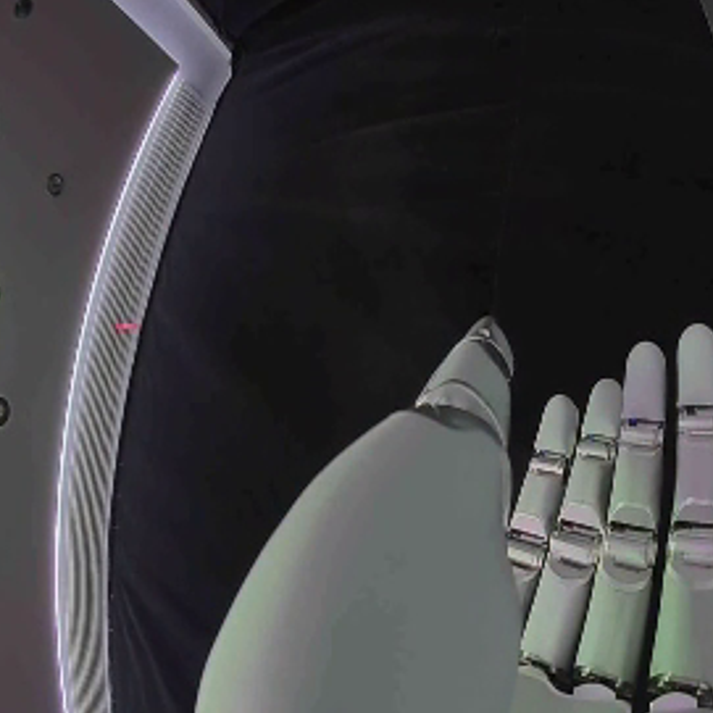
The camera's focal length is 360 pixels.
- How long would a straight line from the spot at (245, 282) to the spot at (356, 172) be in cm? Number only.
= 33.2
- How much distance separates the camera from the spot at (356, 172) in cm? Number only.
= 81.0
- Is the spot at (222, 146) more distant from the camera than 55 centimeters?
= yep
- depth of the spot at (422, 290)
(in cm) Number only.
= 64.4
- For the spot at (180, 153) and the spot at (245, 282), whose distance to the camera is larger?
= spot at (180, 153)
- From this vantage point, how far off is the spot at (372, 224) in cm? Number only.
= 74.2
